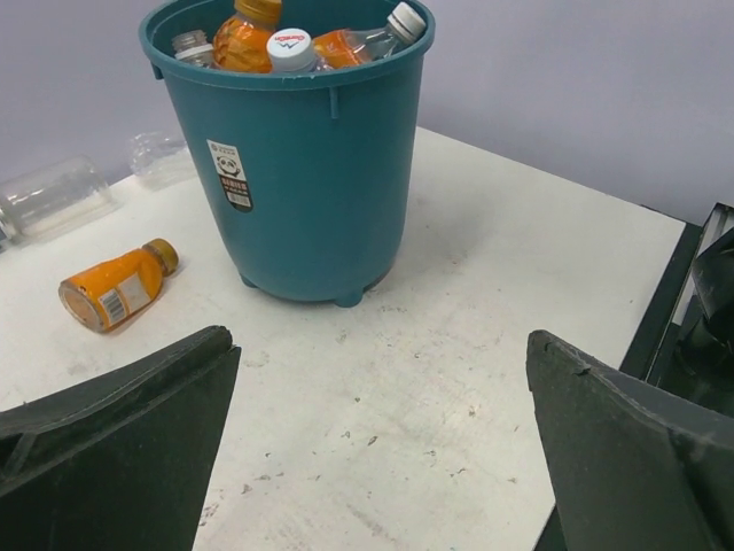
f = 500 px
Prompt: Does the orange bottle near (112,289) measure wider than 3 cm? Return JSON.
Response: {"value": true}

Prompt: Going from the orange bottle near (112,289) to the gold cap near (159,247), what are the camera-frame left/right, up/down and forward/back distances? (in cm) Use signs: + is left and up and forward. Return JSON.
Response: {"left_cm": -1.9, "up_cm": 4.7, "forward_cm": 6.3}

